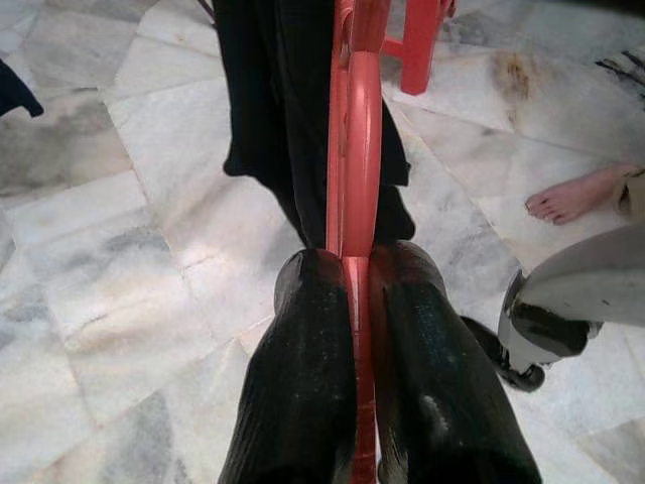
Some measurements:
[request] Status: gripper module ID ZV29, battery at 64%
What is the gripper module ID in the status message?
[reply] ZV29
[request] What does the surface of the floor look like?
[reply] It is pale, marble-like stone with grey patches and thin lines between irregular pieces.
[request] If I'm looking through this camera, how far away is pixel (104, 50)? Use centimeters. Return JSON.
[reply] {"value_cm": 109.7}
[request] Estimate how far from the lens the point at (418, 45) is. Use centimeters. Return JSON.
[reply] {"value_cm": 91.6}
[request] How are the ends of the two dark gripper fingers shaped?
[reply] Rounded and blunt
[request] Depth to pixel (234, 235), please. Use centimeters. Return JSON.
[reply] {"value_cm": 89.3}
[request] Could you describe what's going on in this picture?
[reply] The camera looks down past two dark gripper fingers at a reddish plastic item with dark fabric hanging by it. Below is a light stone floor, with a bare foot and a pale, rounded object with dark parts over on the right.
